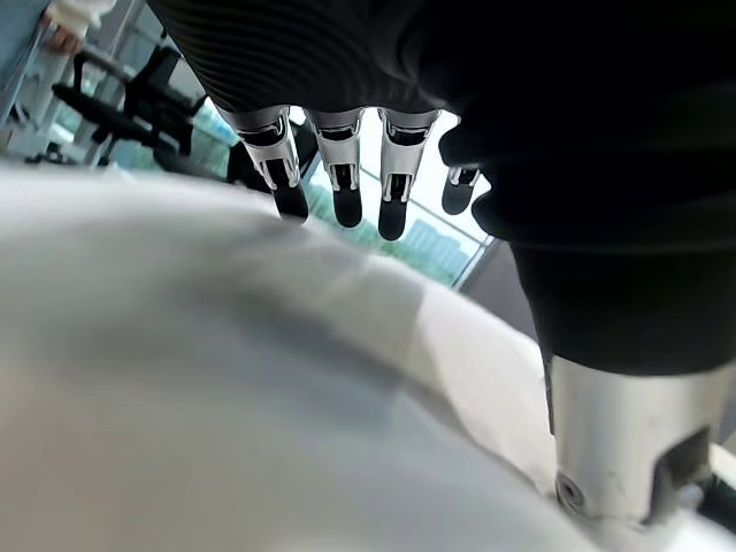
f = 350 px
The point at 253,407 lies at roughly 75mm from the camera.
Along the camera's viewing axis, the point at 257,142 is 119mm out.
The segment joining the point at 101,274 and the white duvet seen at 173,390 has a length of 41mm.
In this image, the depth of the white duvet seen at 173,390 is roughly 72mm.
